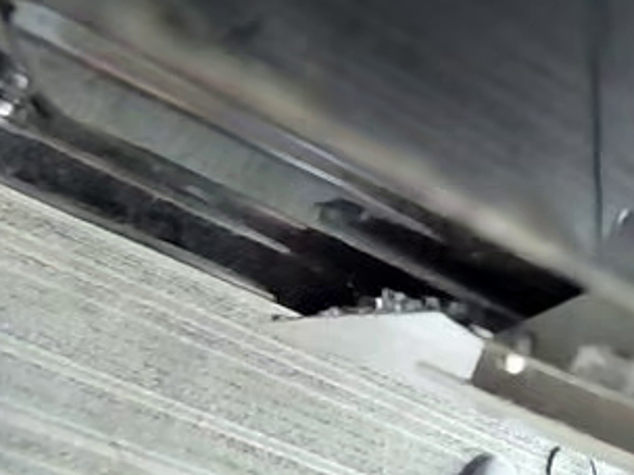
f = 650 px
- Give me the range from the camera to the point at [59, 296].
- The point at [59, 296] sits about 60.7cm away.
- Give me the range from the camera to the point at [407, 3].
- The point at [407, 3] sits about 4.2cm away.
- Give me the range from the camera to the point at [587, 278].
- The point at [587, 278] sits about 7.1cm away.
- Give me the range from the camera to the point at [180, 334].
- The point at [180, 334] sits about 62.1cm away.
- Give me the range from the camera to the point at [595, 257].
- The point at [595, 257] sits about 6.5cm away.
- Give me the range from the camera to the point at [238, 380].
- The point at [238, 380] sits about 62.9cm away.
